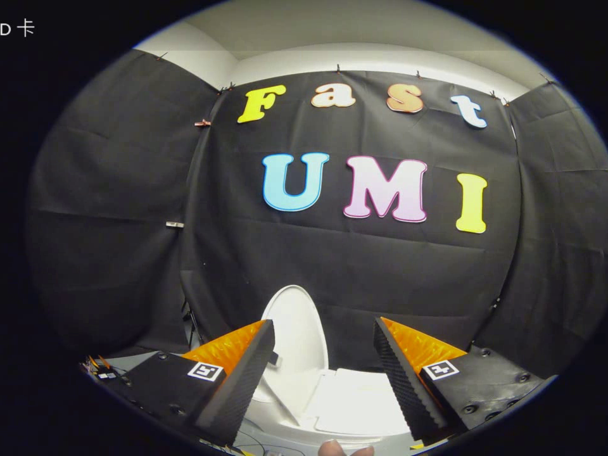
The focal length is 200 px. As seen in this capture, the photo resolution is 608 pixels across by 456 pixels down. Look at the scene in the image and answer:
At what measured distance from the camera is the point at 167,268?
0.990 meters

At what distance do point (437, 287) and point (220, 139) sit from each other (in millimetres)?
1534

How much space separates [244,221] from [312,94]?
0.909m

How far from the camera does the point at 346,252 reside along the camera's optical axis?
90.1 centimetres

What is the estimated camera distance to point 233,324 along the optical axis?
113.9 cm

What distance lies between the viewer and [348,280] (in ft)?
2.964

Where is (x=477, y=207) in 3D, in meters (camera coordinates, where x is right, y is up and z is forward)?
(0.796, 0.116, 0.688)

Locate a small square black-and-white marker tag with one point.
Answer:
(206,371)

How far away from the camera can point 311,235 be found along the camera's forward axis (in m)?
0.948

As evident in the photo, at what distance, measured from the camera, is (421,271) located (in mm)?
792

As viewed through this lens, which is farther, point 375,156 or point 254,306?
point 254,306

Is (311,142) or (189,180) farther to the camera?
(189,180)

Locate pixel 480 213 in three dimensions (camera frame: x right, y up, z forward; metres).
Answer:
(0.815, 0.081, 0.683)

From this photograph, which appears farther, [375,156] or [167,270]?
[167,270]

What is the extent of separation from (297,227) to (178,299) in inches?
37.02

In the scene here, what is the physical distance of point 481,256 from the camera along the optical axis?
0.685m

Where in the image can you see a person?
(329, 449)

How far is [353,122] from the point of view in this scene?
85.9 centimetres

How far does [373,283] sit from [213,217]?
0.944 meters
